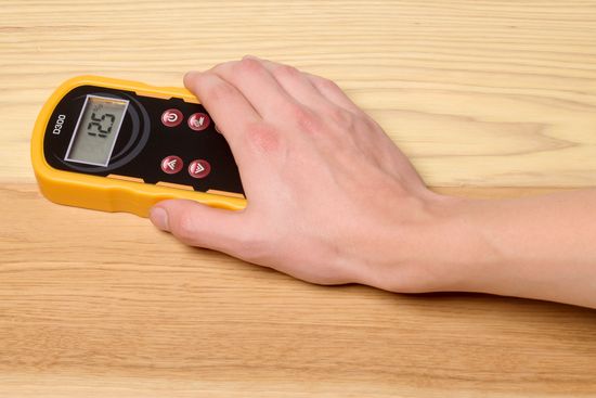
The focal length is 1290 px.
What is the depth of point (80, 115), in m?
0.686
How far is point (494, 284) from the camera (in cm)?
61.5
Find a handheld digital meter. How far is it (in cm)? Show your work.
Location: (131, 148)
Edge pixels: (34, 132), (237, 169)
Span in pixels = sqrt((237 - 34)^2 + (169 - 132)^2) = 206 px
Real span ≈ 10.8 cm
Distance from the camera = focal length * real span / span in pixels = 1290 * 10.8 / 206 = 67.6 cm
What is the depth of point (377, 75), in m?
0.732
